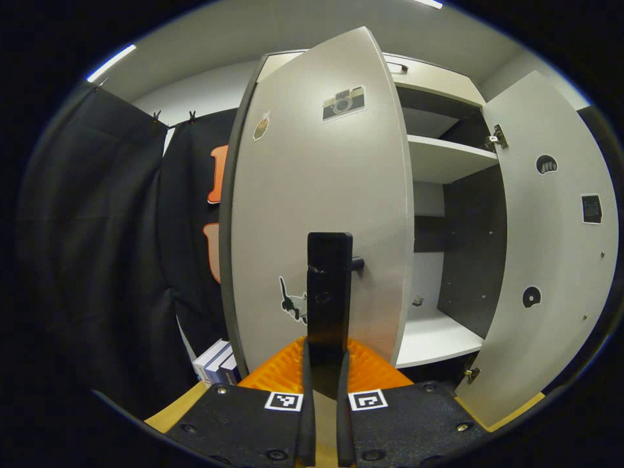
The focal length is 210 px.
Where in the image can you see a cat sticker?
(294, 302)

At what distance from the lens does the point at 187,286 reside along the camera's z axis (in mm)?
800

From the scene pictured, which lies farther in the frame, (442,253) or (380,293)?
(442,253)

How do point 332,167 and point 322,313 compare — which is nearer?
point 322,313

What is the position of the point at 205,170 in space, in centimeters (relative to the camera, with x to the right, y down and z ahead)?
(-46.9, -31.2, 78.5)

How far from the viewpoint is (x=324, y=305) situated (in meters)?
0.117

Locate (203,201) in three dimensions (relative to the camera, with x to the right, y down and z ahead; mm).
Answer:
(-461, -154, 785)

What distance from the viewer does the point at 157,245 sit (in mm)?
783

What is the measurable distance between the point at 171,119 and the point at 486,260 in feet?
5.014

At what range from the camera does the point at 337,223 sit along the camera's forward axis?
0.161 metres

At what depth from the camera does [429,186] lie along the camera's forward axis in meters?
0.518

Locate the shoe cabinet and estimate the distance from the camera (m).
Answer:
(436, 153), 0.308 m

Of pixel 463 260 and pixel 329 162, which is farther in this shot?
pixel 463 260

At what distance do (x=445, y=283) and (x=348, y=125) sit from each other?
560 mm

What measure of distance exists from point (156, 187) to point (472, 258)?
124.6 cm

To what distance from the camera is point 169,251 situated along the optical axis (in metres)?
0.797

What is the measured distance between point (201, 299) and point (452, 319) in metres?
0.961

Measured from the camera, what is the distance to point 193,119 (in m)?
0.787

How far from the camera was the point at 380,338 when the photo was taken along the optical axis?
13.8 centimetres
